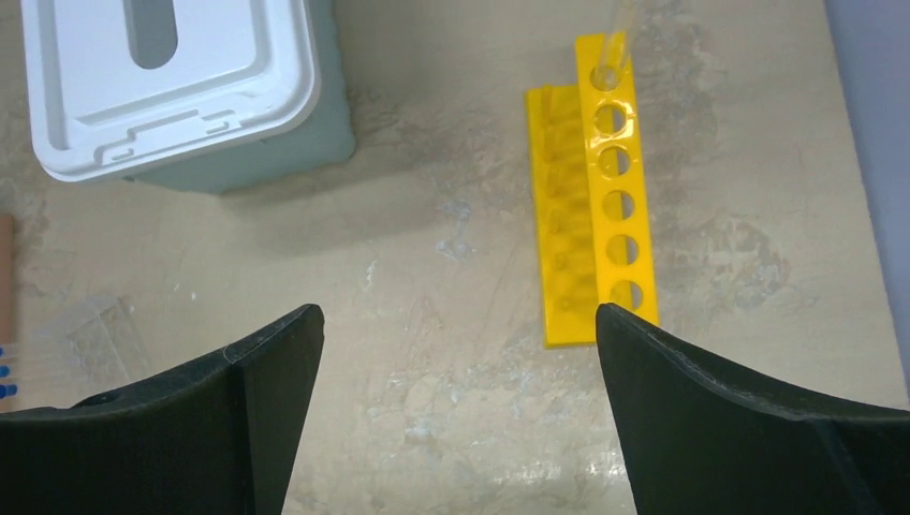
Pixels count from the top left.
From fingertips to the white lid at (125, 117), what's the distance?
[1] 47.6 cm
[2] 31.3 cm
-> [2]
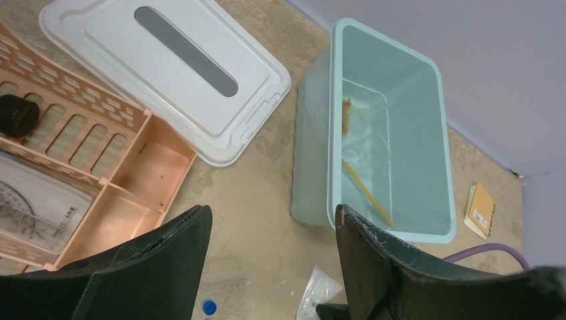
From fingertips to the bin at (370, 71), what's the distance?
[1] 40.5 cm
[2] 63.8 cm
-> [1]
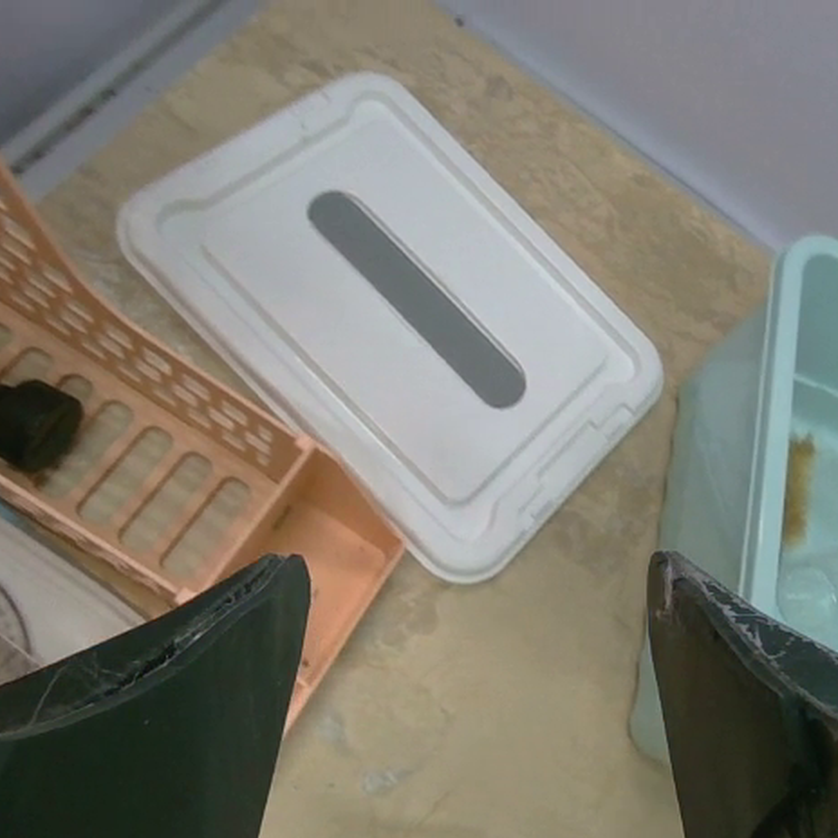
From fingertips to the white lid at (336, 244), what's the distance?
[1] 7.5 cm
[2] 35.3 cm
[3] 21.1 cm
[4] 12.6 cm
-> [2]
